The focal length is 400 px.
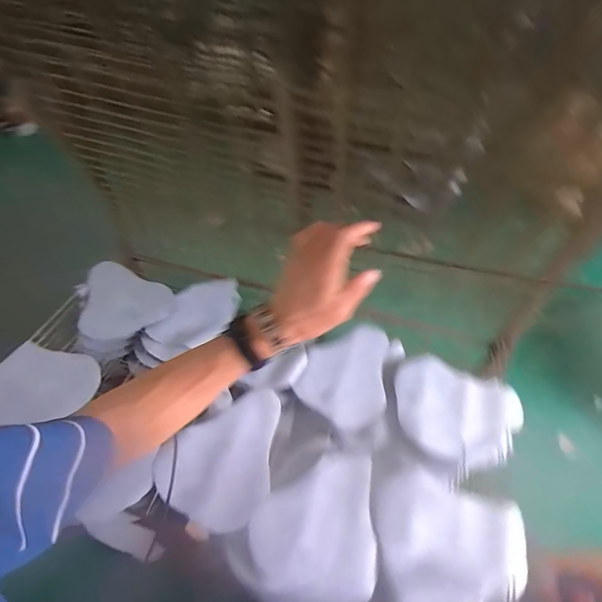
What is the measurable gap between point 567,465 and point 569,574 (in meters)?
0.895

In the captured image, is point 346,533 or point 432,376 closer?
point 346,533

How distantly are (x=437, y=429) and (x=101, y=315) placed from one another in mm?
924

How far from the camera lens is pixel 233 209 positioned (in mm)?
1232

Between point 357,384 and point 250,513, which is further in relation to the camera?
point 357,384

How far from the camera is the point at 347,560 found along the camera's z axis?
735 mm

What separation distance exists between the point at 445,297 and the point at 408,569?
0.702 meters

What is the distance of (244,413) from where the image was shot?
35.86 inches

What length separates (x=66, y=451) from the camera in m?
0.315

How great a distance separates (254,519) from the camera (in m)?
0.781

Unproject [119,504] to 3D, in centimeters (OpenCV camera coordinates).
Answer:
(-37.0, 41.3, 80.6)

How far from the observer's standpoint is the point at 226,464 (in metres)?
0.849

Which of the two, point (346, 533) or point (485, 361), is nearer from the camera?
point (346, 533)

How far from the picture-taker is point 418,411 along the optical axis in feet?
3.097

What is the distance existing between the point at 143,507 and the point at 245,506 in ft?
0.689

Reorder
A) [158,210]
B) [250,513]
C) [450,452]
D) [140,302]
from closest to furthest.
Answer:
[250,513], [450,452], [140,302], [158,210]

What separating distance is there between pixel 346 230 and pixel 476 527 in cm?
65.4

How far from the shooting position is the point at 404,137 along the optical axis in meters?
0.699

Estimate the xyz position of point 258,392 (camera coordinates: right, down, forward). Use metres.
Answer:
(-0.102, 0.216, 0.942)

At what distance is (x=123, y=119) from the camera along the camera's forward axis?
87.0 cm

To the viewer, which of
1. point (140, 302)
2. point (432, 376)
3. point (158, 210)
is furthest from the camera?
point (158, 210)

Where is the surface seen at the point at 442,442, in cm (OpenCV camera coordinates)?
(32.1, 32.1, 89.9)

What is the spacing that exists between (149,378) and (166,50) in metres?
0.728
